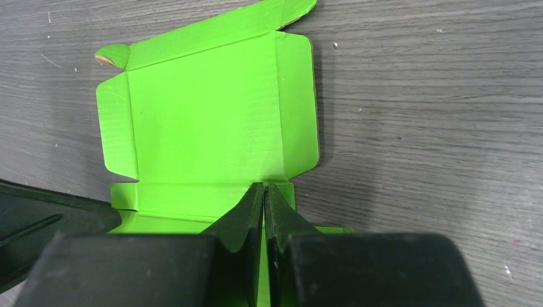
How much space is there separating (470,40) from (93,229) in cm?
22.6

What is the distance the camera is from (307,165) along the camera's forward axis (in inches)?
5.16

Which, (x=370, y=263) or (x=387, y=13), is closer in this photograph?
(x=370, y=263)

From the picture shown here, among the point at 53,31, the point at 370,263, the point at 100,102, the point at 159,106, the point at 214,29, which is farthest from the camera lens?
the point at 53,31

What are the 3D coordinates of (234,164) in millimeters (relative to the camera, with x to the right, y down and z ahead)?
(-18, 4, 152)

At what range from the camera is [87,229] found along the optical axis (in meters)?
0.179

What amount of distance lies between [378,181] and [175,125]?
0.386 ft

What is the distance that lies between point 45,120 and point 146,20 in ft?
0.441

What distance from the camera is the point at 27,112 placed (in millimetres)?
240

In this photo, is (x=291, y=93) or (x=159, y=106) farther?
(x=159, y=106)

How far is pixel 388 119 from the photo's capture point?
116mm

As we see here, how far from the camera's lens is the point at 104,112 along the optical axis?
0.640 ft

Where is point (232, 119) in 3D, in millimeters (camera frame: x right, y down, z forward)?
(-19, -20, 149)

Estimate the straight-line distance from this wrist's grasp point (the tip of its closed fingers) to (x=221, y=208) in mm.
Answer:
27

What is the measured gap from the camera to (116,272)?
0.032m

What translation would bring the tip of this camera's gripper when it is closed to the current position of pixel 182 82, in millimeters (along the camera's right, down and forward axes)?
(-47, -62, 12)

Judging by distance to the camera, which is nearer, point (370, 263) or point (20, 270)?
point (370, 263)

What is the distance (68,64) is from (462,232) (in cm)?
27.2

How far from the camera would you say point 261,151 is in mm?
143

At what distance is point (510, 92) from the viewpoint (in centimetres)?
9.8

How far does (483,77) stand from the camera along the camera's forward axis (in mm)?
101

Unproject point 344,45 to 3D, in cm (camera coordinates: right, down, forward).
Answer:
(3.4, -5.0, 12.2)

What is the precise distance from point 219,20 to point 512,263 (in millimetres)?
166

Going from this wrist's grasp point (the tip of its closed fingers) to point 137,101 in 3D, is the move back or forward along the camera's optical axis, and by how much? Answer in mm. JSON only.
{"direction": "forward", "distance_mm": 30}

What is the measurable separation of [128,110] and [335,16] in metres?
0.141

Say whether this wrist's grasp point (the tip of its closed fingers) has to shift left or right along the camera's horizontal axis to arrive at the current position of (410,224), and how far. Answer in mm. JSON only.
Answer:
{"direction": "right", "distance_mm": 61}

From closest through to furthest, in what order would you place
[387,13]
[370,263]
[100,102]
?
[370,263]
[387,13]
[100,102]
